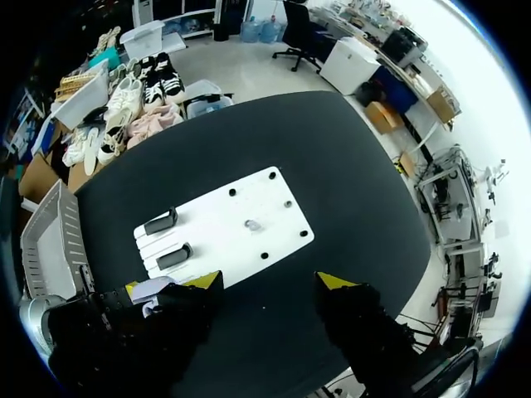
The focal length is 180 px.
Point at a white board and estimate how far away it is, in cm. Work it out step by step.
Position in the image: (233, 245)
Endpoints: (203, 194), (243, 280)
Apparent span = sqrt((243 - 203)^2 + (280 - 194)^2) = 95 px
True span: about 16.0 cm
Depth = focal length * true span / apparent span = 180 * 16.0 / 95 = 30.3 cm
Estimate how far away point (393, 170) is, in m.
0.436
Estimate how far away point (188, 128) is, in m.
0.328
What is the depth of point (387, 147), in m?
1.644
